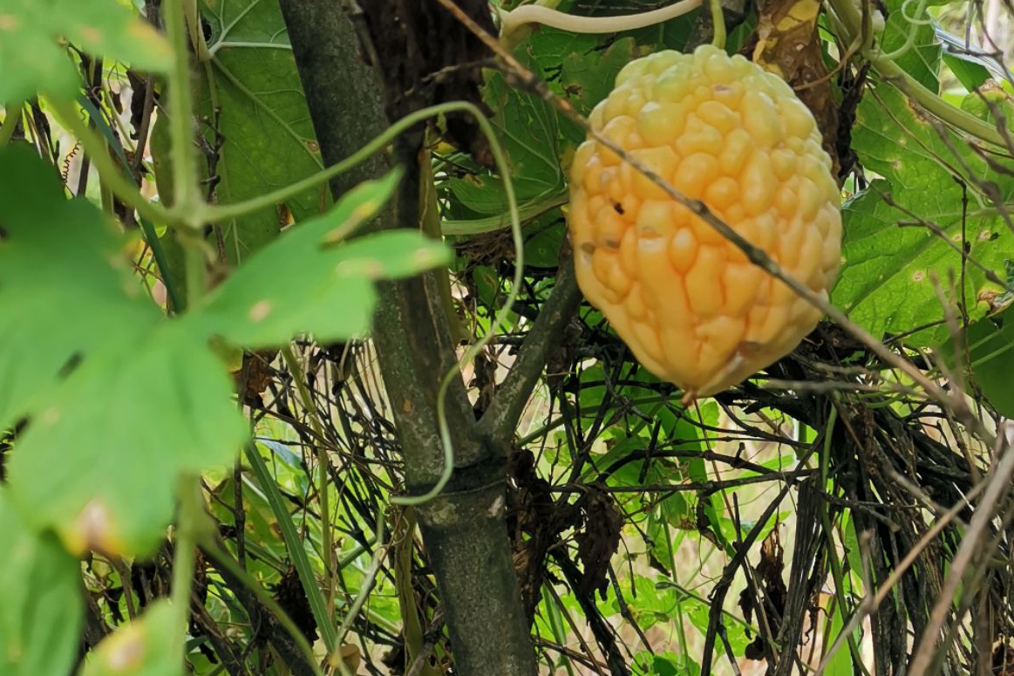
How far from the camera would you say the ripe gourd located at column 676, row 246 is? I'd say 57.2 centimeters.
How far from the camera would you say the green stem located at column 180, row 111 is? I'd say 44.3 centimeters.
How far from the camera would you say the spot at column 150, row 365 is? I'd say 41.7 centimeters.
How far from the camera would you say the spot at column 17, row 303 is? I'd say 43.0 centimeters.
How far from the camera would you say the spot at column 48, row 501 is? I'd say 40.3 centimeters.
